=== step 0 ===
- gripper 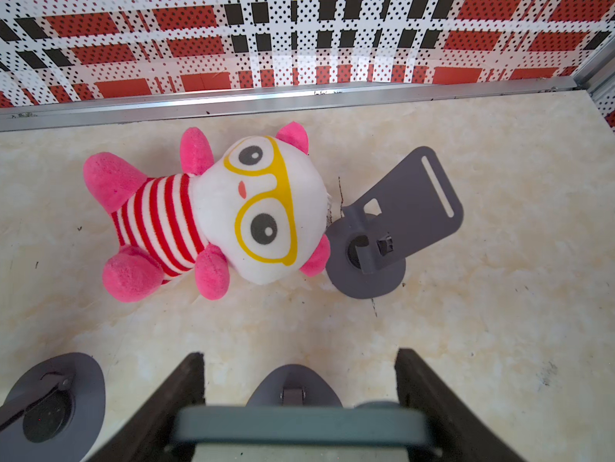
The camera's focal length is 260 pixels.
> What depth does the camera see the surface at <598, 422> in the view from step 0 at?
22.4 cm
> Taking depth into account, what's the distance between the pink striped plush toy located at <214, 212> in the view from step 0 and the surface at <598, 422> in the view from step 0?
35.4 cm
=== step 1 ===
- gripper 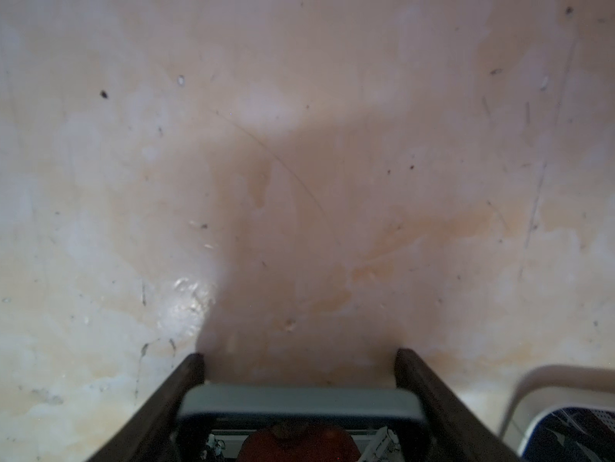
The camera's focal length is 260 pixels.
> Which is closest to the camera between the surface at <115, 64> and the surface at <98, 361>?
the surface at <115, 64>
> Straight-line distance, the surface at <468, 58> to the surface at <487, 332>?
8.6 cm
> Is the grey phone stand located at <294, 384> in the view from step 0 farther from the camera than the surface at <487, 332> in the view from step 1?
yep
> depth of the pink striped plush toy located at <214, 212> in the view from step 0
19.7 cm
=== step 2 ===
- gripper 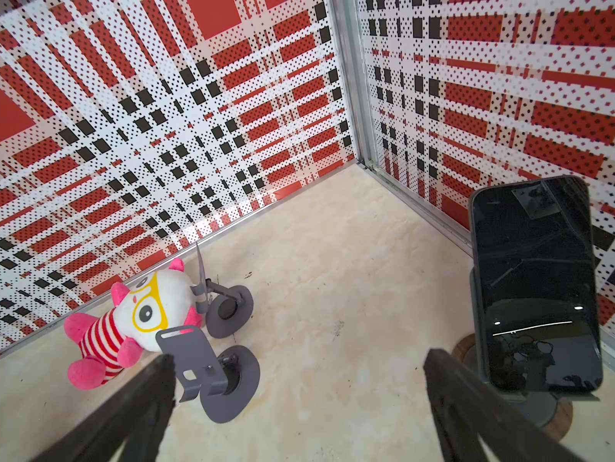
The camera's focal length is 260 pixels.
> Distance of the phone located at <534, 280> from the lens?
19.1 cm
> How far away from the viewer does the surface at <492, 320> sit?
20.0 cm
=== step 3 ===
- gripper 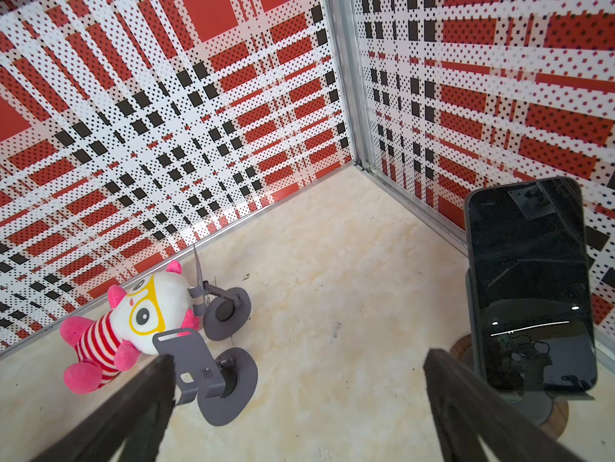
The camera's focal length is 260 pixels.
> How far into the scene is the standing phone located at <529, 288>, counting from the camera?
19.3 cm
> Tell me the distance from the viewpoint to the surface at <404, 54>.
37.8 cm
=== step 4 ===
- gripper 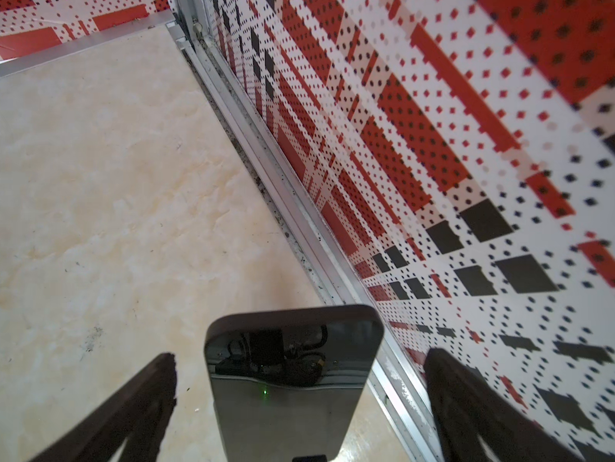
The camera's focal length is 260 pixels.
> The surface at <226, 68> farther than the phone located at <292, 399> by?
26.3 cm
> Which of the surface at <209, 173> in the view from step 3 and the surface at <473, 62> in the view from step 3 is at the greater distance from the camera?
the surface at <209, 173> in the view from step 3
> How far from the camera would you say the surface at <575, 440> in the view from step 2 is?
22.3 cm
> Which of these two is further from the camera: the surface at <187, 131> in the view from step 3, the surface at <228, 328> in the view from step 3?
the surface at <187, 131> in the view from step 3
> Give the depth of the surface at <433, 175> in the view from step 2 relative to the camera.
45.6 cm
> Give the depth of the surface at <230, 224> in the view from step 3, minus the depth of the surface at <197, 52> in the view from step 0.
29.4 cm
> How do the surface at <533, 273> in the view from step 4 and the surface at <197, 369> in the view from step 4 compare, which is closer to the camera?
the surface at <533, 273> in the view from step 4
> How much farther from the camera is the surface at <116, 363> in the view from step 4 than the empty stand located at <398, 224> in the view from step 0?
4.4 cm
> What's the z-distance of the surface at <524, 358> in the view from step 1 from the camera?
10.0 cm
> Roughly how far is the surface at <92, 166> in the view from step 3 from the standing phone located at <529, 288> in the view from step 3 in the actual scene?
62.9 cm
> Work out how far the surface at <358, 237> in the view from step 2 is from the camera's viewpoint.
43.7 cm
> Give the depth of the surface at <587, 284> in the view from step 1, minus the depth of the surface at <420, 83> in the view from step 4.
-3.9 cm
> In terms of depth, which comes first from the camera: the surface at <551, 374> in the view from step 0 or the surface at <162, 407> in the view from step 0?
the surface at <162, 407> in the view from step 0
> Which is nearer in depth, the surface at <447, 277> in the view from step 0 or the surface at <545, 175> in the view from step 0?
the surface at <447, 277> in the view from step 0
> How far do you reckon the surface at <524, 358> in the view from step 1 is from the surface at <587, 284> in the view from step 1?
3.3 cm
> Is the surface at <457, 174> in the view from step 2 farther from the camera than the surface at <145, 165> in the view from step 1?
yep
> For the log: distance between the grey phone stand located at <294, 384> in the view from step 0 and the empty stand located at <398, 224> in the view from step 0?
15.3 cm
